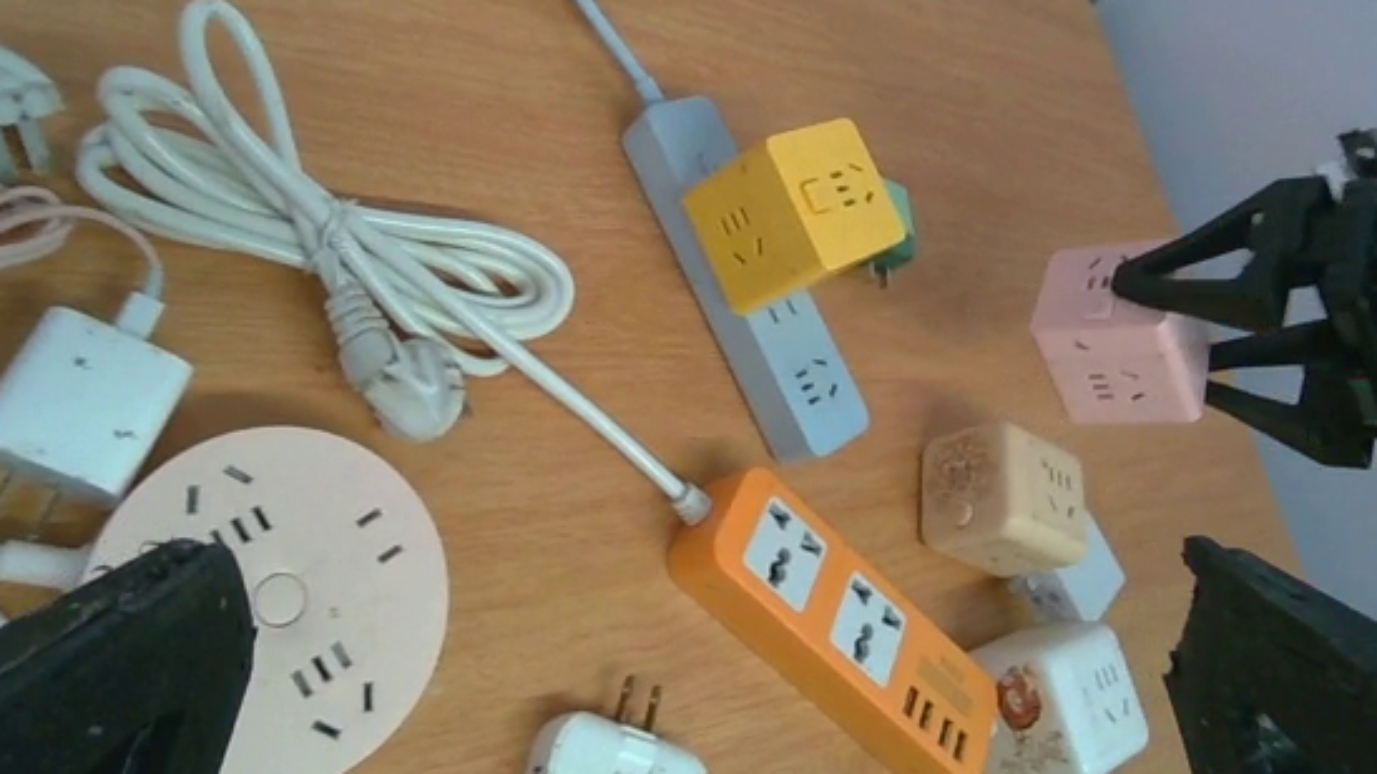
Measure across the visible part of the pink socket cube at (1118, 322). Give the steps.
True span: about 8.0 cm
Edge pixels: (1117, 245), (1121, 421)
Span in pixels = sqrt((1121 - 1117)^2 + (421 - 245)^2) = 176 px
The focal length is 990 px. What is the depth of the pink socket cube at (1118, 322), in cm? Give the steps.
Distance from the camera = focal length * true span / span in pixels = 990 * 8.0 / 176 = 45.0 cm
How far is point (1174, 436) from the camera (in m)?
0.663
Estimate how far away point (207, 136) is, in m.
0.332
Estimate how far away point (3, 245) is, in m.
0.279
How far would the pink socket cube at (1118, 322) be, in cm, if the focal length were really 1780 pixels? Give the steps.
Distance from the camera = focal length * true span / span in pixels = 1780 * 8.0 / 176 = 80.9 cm
